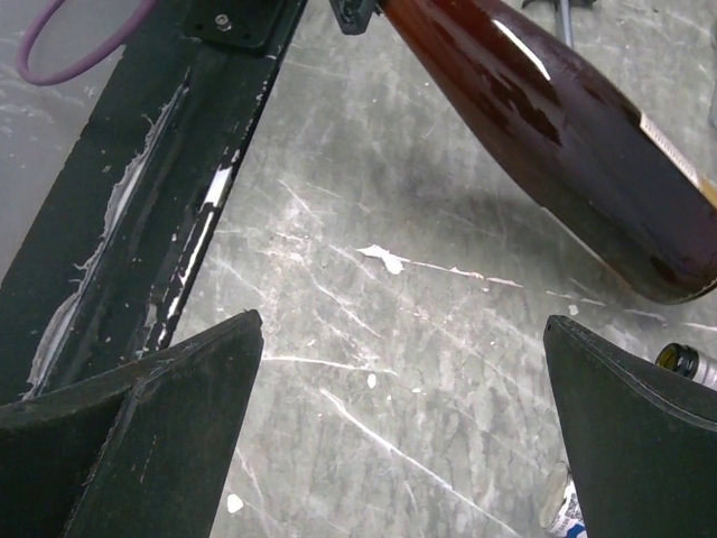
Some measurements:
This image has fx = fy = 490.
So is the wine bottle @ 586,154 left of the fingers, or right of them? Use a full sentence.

With the gripper as reference, the wine bottle @ 586,154 sits to the right.

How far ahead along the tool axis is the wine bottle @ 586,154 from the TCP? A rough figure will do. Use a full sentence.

Projected onto the approach axis, the distance from the fingertips to the wine bottle @ 586,154 comes to 5 in.

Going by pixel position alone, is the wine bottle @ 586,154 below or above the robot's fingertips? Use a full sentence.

In the picture, the wine bottle @ 586,154 is above the robot's fingertips.

